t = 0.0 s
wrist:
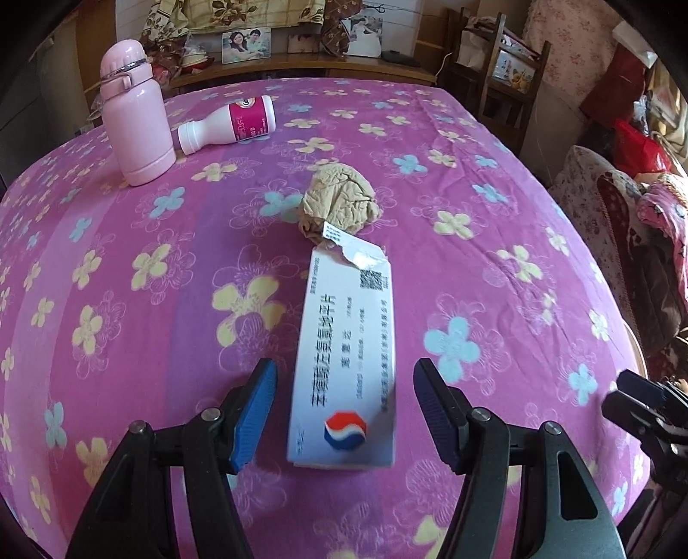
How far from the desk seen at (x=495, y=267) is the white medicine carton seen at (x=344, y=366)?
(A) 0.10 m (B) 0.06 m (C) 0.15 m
C
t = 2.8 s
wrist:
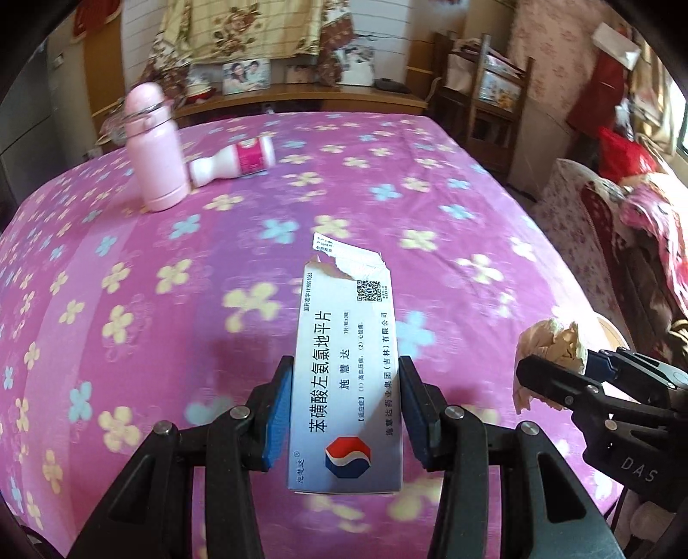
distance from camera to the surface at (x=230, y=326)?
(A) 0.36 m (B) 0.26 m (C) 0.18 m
C
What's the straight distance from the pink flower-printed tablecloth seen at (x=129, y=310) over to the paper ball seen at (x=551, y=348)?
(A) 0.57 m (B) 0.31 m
B
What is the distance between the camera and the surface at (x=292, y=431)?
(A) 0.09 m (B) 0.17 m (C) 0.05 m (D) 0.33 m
A
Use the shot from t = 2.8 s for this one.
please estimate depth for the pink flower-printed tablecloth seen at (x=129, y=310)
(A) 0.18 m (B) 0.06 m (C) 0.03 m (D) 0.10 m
A
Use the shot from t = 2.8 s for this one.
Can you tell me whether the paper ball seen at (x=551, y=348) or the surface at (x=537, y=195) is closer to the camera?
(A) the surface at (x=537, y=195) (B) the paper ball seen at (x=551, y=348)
B
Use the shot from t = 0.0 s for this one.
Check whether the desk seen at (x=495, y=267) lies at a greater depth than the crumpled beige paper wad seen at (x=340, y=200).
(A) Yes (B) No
A
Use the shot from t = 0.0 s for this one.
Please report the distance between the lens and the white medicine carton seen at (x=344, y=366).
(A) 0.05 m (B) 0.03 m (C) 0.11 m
C
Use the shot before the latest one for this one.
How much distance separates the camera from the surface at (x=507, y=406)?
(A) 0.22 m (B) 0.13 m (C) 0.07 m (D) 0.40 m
B
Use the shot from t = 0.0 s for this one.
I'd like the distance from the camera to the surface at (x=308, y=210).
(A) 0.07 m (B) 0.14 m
B
